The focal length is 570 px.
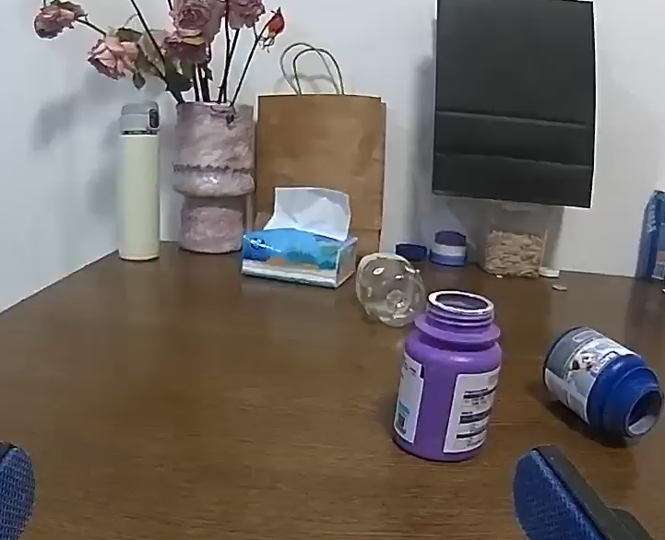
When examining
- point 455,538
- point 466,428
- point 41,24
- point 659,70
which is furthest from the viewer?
point 659,70

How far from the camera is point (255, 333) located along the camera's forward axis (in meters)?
0.553

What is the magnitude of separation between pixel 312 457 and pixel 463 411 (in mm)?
98

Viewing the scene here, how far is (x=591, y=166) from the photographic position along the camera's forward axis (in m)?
0.793

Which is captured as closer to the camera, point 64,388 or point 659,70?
point 64,388

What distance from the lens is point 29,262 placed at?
3.340 feet

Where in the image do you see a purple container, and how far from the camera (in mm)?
[447,379], 330 mm

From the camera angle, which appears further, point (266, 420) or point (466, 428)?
point (266, 420)

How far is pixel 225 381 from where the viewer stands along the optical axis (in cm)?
43.7

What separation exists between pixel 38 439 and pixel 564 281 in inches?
31.46

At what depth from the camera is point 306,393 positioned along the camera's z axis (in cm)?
42.9

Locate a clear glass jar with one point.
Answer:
(389, 288)

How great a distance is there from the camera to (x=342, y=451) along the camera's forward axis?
1.150ft

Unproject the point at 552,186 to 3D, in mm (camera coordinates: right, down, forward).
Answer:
(334, -126, 809)

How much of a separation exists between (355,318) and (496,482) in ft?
1.040

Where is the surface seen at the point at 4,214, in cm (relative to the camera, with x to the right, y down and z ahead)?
(-65.0, -11.6, 99.7)

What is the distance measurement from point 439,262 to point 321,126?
0.292 meters

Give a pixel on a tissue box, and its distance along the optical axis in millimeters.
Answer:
(300, 250), 729 millimeters

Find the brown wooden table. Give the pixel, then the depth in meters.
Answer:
[184,434], 0.354 meters

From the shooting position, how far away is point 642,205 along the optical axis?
943 millimetres

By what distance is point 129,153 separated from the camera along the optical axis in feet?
2.539

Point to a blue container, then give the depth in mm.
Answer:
(599, 383), 374 mm
